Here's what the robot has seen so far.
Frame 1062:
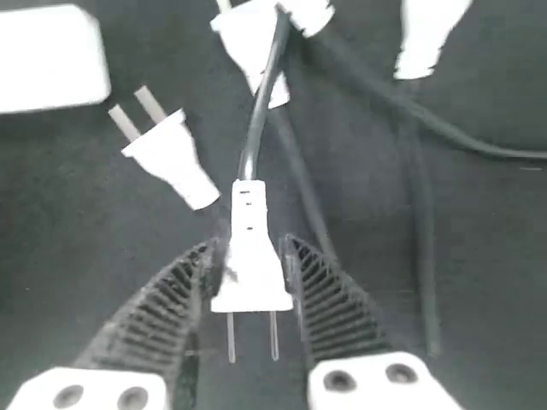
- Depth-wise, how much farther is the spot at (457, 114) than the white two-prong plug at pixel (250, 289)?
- 5.5 cm
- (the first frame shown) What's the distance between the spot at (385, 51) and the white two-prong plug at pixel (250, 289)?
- 11.4 cm
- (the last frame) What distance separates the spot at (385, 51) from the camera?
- 16.2 cm
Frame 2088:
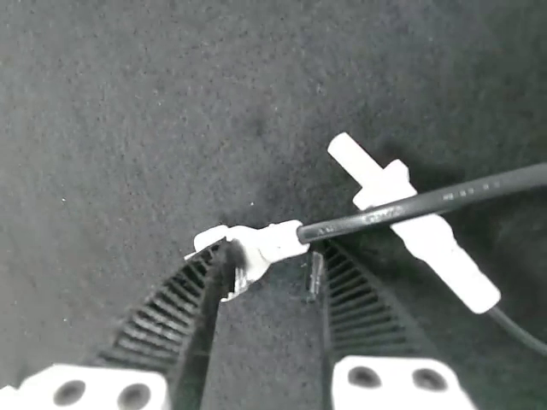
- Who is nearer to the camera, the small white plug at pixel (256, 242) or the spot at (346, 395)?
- the spot at (346, 395)
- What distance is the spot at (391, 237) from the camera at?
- 11.2 cm
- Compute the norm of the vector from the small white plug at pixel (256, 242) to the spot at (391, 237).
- 4.1 cm
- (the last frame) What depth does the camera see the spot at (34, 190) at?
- 18.0 cm
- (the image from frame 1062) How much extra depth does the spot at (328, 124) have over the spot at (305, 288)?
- 6.4 cm
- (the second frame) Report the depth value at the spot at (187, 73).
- 13.2 cm
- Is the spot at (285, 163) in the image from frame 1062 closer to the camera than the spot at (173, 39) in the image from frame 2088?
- nope
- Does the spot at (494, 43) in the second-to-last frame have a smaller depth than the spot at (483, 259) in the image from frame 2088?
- nope
